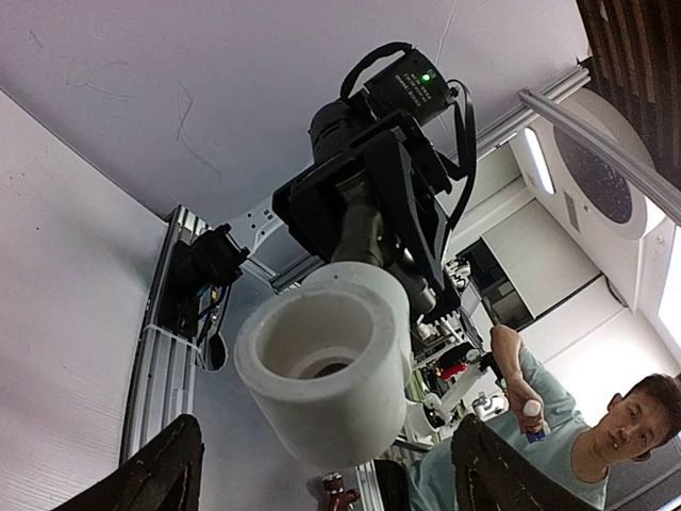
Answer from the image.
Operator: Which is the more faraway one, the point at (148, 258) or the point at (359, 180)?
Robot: the point at (148, 258)
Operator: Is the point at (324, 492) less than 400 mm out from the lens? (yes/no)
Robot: no
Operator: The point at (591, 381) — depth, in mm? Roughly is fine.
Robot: 3376 mm
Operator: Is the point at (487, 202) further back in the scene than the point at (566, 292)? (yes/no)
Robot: yes
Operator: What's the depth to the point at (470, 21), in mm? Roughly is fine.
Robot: 533 mm
